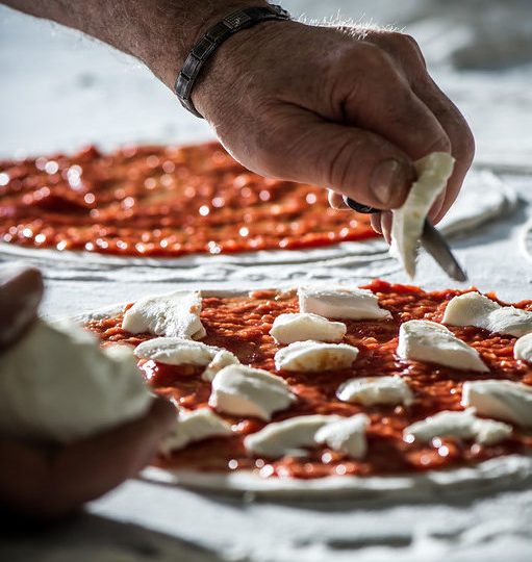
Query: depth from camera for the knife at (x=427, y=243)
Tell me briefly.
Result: Close to 0.632 meters.
